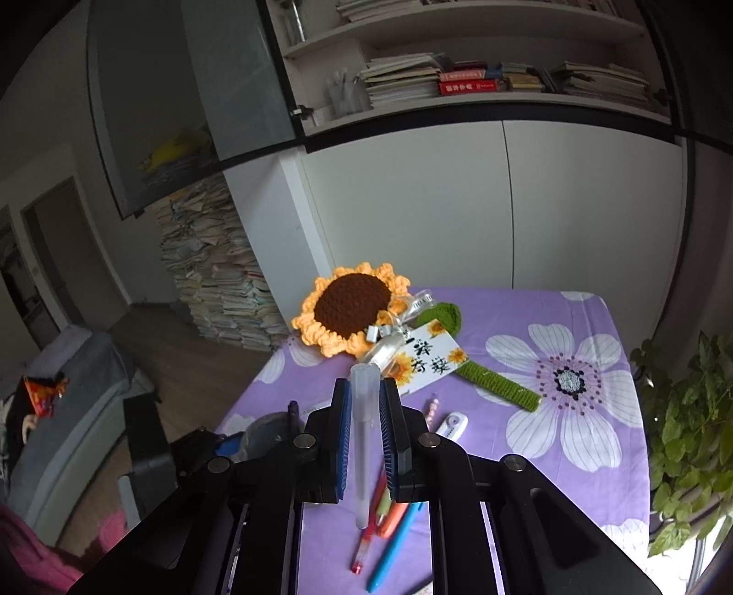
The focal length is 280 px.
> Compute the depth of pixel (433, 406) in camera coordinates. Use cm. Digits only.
32.9
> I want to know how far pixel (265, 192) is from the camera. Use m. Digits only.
0.718
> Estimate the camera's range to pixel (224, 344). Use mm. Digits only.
1548
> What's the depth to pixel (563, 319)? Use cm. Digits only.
38.6
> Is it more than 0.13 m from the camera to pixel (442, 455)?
No
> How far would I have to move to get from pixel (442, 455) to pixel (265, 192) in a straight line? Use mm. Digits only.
810
